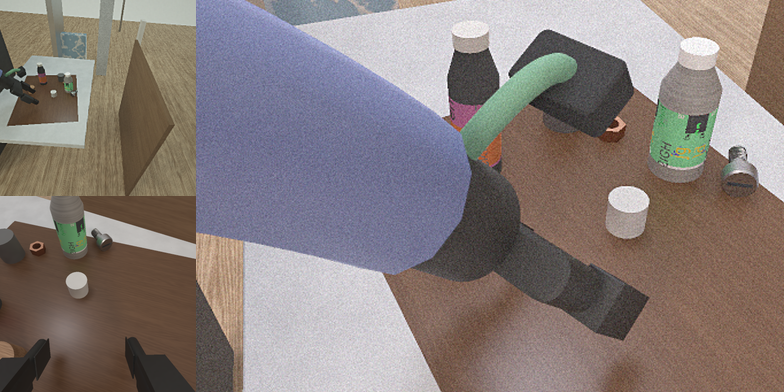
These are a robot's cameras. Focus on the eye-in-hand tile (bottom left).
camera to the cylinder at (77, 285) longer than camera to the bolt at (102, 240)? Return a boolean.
False
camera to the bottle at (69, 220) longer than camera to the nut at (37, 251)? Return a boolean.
False
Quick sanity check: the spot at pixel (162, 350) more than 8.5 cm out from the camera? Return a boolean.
True
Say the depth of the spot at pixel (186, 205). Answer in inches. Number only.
19.1
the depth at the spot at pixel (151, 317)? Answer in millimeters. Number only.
205
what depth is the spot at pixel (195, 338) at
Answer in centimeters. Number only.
18.9
